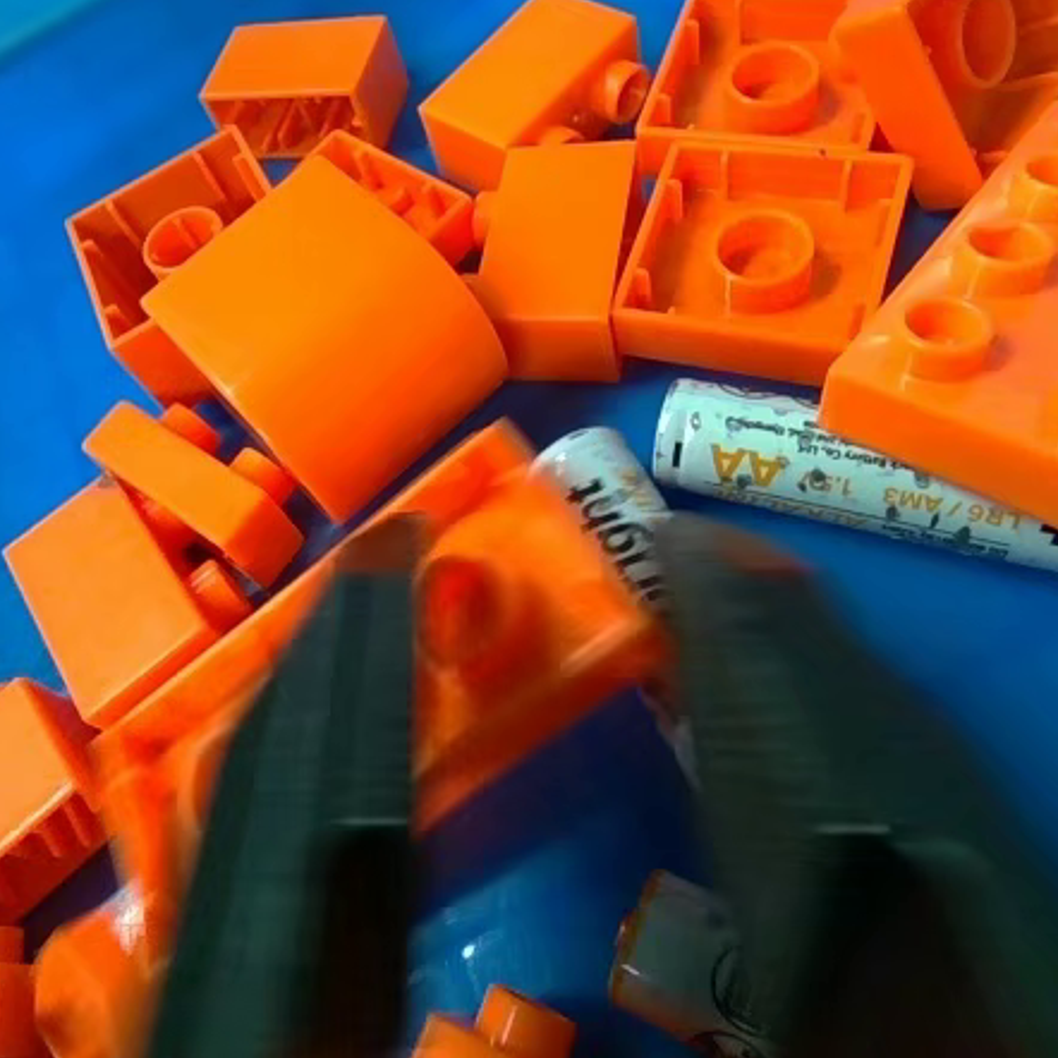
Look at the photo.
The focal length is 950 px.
Does moving the slim silver-grey battery near (733, 444) to the image centre require increasing its x-coordinate?
Options: no | yes
no
Does the slim silver-grey battery near (733, 444) lie within pixel columns 0 to width / 2?
Options: no | yes
no
